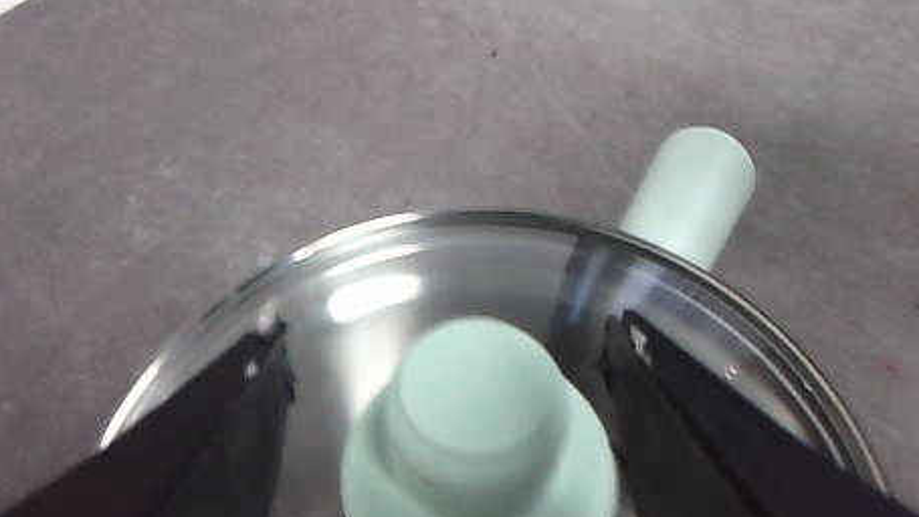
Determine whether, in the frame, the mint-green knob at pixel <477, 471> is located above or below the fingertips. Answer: The mint-green knob at pixel <477, 471> appears below the fingertips in the frame.
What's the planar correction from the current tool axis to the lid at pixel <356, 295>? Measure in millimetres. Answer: Go 24 mm left and 49 mm down.
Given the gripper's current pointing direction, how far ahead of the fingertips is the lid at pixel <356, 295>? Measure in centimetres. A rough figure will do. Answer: I'd say 9 cm.
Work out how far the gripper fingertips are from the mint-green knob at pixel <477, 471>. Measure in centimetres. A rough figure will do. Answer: 4 cm in a straight line.
